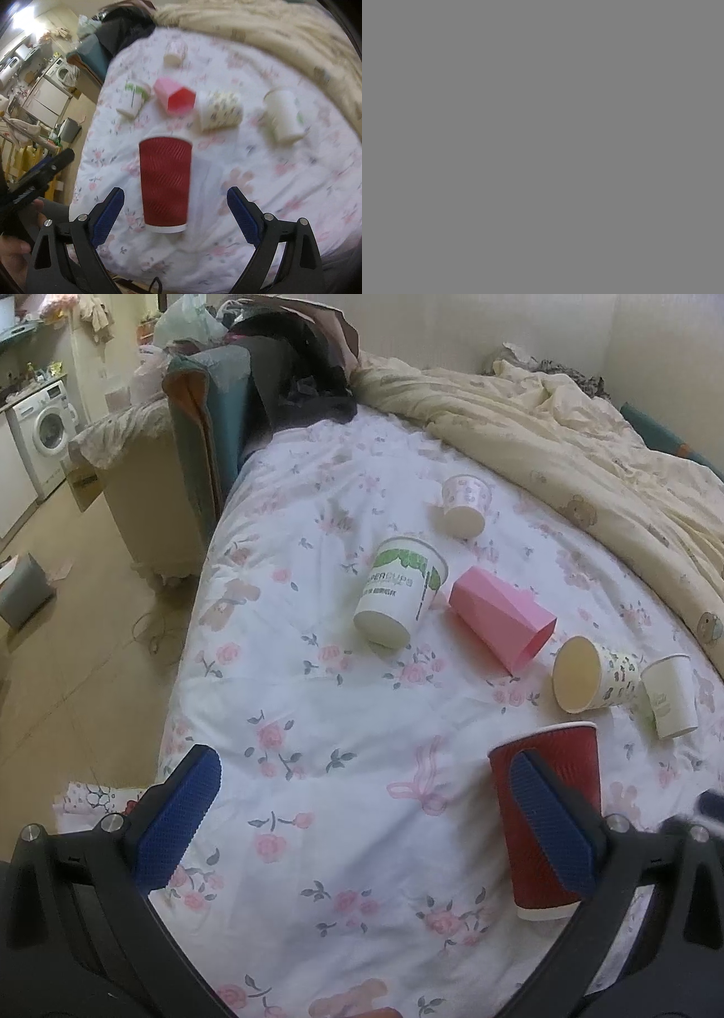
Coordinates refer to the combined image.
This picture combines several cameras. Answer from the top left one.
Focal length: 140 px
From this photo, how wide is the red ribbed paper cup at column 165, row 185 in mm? 68 mm
